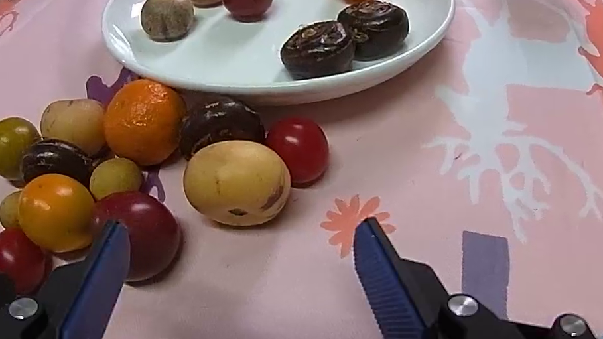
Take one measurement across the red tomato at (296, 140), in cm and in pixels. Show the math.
Physical span ≈ 3.3 cm
Edge pixels: (282, 119), (320, 176)
Span in the image = √((320 − 282)² + (176 − 119)²) = 69 px
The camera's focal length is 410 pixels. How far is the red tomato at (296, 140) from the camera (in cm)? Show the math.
Distance = focal length × physical span / span in the image = 410 × 3.3 / 69 = 19.6 cm
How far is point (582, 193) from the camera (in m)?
0.15
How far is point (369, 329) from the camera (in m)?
0.14
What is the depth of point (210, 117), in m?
0.19
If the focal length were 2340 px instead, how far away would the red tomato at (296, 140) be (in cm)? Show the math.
Distance = focal length × physical span / span in the image = 2340 × 3.3 / 69 = 111.9 cm
